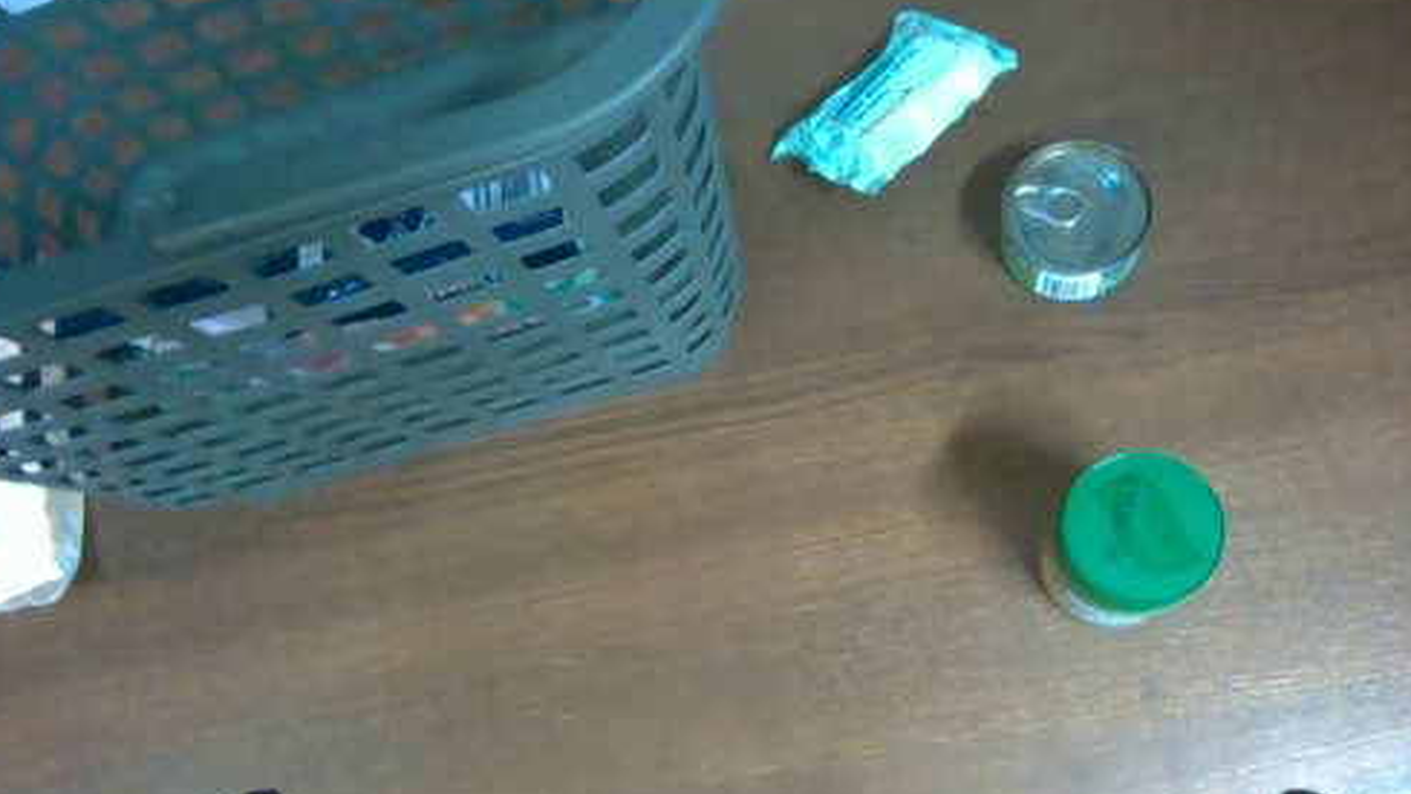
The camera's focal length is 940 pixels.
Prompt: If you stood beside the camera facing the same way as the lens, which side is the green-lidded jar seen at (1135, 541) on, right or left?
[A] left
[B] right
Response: B

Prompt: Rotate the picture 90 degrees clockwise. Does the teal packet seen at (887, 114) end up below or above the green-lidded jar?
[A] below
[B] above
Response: B

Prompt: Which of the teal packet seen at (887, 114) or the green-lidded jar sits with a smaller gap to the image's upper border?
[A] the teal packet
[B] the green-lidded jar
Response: A

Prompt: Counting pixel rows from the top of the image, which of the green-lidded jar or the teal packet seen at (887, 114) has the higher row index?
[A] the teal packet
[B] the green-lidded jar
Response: B

